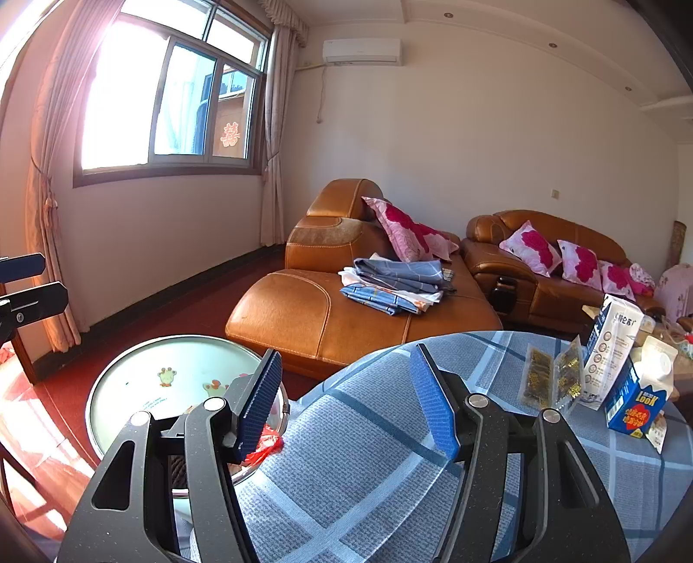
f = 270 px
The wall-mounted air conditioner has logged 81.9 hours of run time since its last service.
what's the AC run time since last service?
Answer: It has run for 81.9 hours since its last service.
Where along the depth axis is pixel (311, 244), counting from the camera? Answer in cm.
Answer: 122 cm
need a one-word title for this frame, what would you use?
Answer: Lounge
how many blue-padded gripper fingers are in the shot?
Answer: two
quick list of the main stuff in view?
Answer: Brown leather sofas, pink and white pillows, folded clothes, a blue checked cloth, cartons, a round pale green lid, a window with curtains and an air conditioner.
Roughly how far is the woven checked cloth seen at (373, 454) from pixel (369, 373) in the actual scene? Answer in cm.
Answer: 10 cm
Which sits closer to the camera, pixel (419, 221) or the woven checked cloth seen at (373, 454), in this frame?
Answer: The woven checked cloth seen at (373, 454)
